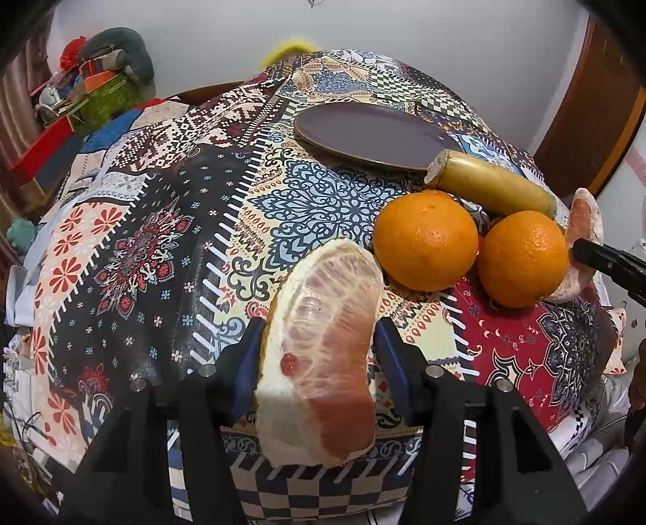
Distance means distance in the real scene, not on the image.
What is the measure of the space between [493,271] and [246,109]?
30.9cm

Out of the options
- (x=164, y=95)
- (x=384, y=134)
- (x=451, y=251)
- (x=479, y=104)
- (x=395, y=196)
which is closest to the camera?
(x=451, y=251)

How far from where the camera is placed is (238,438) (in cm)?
8.8

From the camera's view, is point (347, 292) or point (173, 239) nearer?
point (347, 292)

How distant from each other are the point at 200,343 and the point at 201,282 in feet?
0.112

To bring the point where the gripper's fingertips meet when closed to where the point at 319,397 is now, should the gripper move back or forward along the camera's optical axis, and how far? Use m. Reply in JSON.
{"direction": "back", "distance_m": 0.041}

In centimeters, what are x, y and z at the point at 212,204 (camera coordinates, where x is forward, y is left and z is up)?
(15.6, 7.6, 3.8)

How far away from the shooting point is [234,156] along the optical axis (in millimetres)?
205

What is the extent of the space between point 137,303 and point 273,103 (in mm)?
307

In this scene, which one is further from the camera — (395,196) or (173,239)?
(395,196)

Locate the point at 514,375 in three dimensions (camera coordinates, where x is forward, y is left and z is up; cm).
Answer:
(10.0, -11.1, -6.7)

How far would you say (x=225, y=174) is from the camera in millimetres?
185

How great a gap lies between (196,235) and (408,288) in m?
0.133

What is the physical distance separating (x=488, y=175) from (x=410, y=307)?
11.4 cm

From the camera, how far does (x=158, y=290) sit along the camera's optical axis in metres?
0.122

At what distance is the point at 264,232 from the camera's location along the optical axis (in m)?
0.149

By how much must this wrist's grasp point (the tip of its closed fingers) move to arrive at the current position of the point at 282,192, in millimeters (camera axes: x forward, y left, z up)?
(48, 30, 85)

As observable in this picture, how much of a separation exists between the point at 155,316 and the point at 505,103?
7.362 feet

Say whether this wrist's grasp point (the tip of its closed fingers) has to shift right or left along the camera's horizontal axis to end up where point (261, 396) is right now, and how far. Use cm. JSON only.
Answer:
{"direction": "left", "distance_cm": 2.5}

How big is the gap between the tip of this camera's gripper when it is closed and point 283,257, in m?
0.045

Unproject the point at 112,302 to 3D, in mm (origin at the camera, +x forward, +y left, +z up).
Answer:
(122, 144, -29)

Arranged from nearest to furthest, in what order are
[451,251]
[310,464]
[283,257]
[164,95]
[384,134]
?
[310,464] < [451,251] < [283,257] < [384,134] < [164,95]

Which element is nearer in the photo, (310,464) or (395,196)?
(310,464)

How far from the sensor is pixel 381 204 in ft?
0.630

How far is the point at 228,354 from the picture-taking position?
8.6cm

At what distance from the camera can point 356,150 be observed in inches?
8.87

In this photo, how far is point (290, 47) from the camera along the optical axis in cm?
98.9
